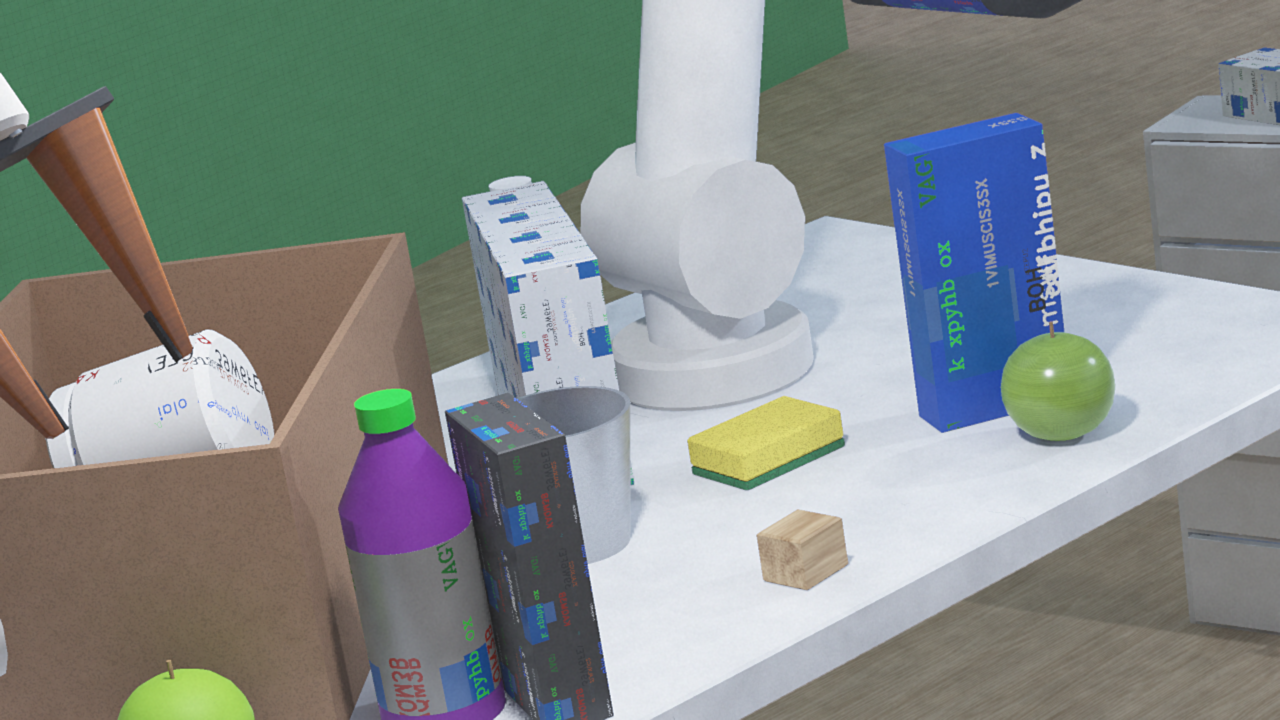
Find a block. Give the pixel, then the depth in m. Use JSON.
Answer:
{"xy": [802, 549], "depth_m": 1.517}

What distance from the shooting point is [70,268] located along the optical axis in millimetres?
4776

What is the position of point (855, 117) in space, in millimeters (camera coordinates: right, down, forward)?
(492, -554, 6124)

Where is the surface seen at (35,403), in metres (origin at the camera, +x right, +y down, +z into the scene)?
(-0.201, 0.014, 0.893)

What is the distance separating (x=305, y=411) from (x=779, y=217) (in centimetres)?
49.3

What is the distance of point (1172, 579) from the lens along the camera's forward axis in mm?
3556

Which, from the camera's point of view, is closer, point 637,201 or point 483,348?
point 637,201

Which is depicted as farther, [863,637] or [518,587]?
[863,637]

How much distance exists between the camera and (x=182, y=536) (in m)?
1.405

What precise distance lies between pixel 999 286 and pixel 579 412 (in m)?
0.283

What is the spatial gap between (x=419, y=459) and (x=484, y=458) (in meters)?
0.038

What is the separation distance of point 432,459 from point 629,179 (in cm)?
49.2

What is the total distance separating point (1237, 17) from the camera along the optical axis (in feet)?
21.220

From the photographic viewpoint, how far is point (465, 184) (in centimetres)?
562.9

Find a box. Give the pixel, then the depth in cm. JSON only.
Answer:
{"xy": [532, 558], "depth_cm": 137.2}

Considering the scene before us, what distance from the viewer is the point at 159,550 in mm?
1409

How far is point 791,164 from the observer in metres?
5.825

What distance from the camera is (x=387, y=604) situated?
4.583 ft

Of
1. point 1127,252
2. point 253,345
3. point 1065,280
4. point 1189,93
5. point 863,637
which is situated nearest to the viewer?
point 863,637
